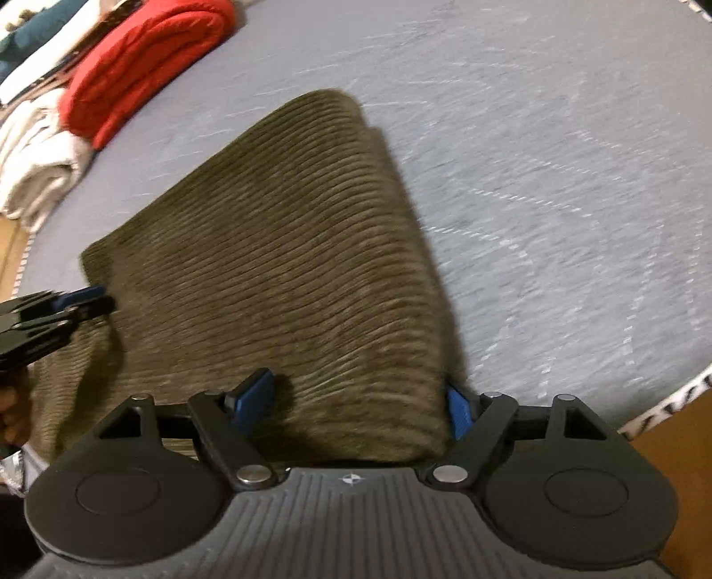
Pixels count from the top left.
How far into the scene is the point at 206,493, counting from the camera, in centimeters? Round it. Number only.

5

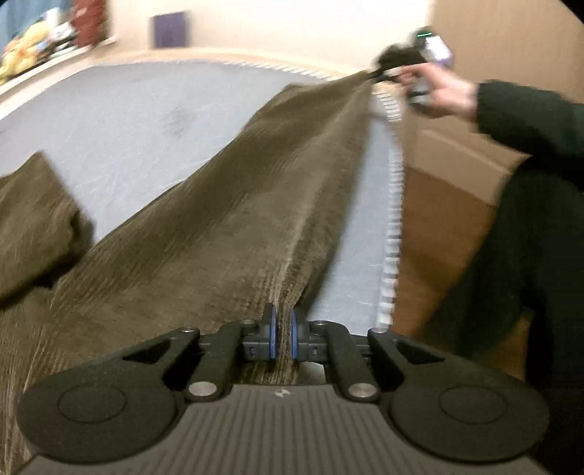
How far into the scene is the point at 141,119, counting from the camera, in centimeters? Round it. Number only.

48

